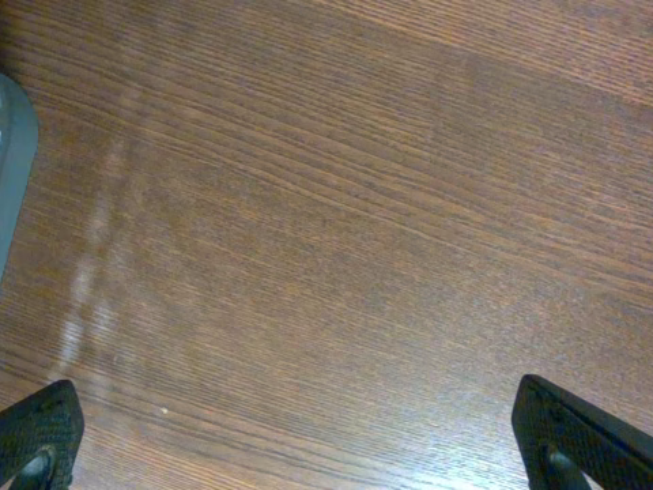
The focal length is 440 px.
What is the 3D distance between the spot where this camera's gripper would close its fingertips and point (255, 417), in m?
0.186

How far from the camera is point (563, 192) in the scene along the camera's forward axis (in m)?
0.252

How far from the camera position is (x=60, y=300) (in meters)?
0.261

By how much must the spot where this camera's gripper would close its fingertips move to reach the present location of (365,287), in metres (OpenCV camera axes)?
(0.029, -0.009, 0.162)

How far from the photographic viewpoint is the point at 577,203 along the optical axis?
0.252m

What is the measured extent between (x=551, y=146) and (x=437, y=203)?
2.73 inches

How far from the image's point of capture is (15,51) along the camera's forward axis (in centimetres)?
25.1

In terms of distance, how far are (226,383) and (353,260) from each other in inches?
4.16

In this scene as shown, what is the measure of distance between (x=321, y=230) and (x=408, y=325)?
7.4cm

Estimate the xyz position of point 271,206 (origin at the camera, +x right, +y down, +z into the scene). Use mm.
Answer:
(-32, -22, 255)

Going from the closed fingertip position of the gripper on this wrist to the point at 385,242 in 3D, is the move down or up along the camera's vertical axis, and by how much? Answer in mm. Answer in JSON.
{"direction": "up", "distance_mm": 35}

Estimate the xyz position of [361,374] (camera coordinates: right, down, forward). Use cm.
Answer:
(2.0, 7.6, 26.1)

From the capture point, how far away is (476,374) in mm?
260

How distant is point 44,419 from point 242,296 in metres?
0.180

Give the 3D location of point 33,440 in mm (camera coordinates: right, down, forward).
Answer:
(-53, 35, 76)

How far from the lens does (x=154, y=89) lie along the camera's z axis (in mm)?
251

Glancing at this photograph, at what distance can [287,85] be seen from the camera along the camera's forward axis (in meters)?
0.250

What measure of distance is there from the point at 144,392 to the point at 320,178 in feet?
0.550

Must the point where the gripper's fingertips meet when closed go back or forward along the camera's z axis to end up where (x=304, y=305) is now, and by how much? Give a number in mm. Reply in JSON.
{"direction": "forward", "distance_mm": 164}

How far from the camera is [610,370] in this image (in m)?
0.258

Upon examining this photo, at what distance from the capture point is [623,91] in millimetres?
248

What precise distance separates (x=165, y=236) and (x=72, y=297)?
7.0 centimetres
